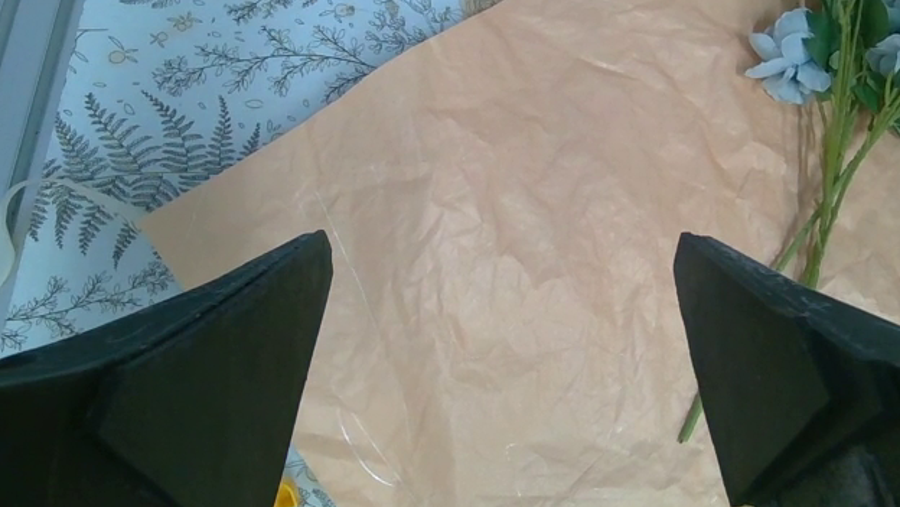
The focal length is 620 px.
Q: lateral offset of the paper at column 564, row 135 from the end effector's fingertips.
Answer: Right 0.037 metres.
Along the approach direction, how far must the gripper still advance to reach the paper at column 564, row 135?
Answer: Roughly 0.196 metres.
